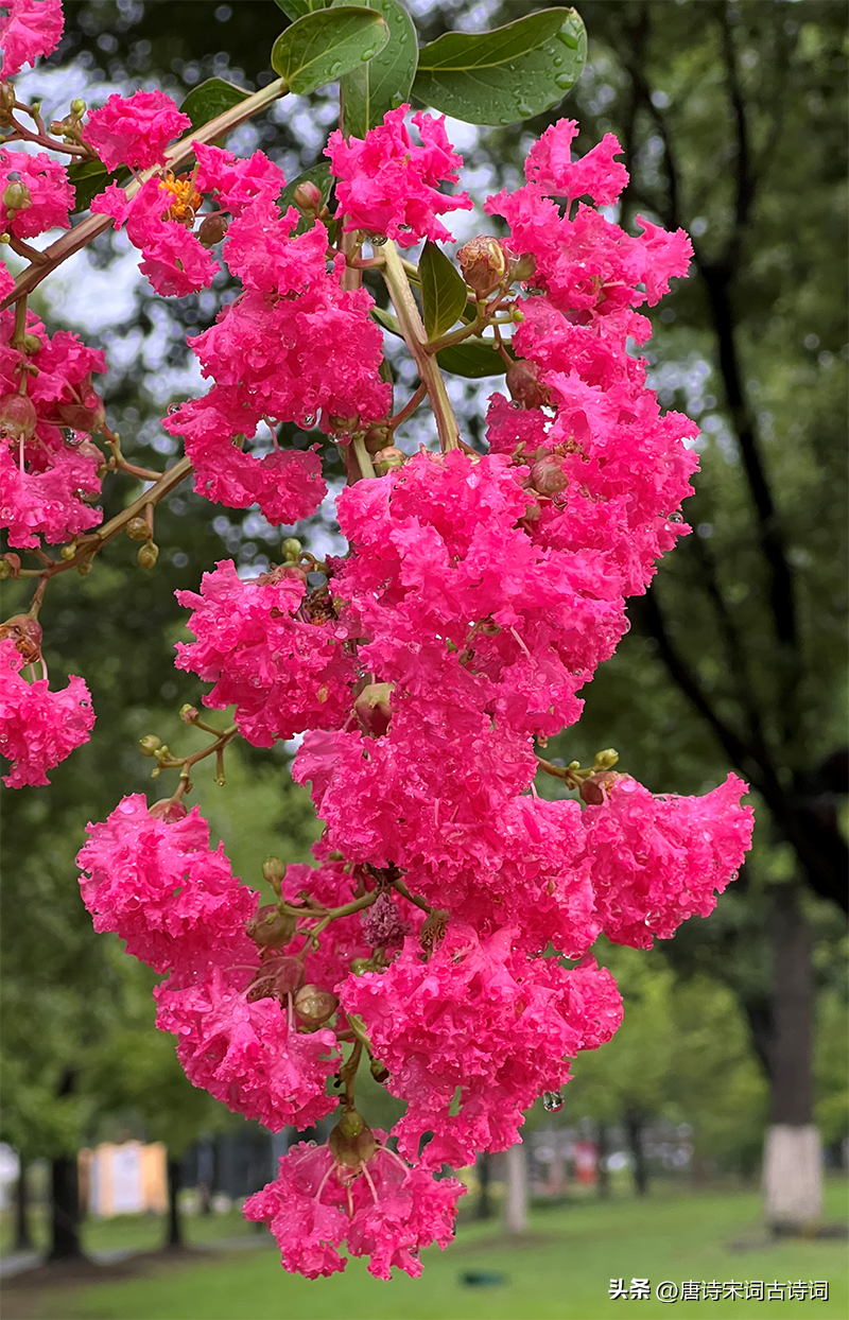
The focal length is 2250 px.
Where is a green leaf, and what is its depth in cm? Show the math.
Location: (439, 291)
Edges: (434, 243), (444, 333)
Span in pixels = √((444 − 434)² + (333 − 243)²) = 91 px
Actual span ≈ 1.7 cm
Depth = focal length × actual span ÷ span in pixels = 2250 × 1.7 ÷ 91 = 42.0 cm
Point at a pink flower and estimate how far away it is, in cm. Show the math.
Location: (477, 1035)
Edges: (387, 1082), (609, 974)
Span in pixels = √((609 − 387)² + (1082 − 974)²) = 247 px
Actual span ≈ 4.5 cm
Depth = focal length × actual span ÷ span in pixels = 2250 × 4.5 ÷ 247 = 41.0 cm
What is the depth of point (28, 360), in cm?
43.0
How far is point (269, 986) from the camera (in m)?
0.420
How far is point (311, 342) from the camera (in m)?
0.418
